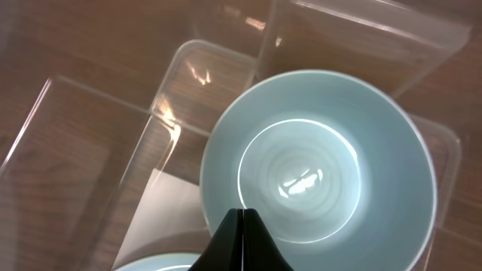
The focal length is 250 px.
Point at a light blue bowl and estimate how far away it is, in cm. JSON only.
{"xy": [317, 157], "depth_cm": 17.8}
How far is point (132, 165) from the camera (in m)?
0.207
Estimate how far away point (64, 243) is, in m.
0.199
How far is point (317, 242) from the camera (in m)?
0.173
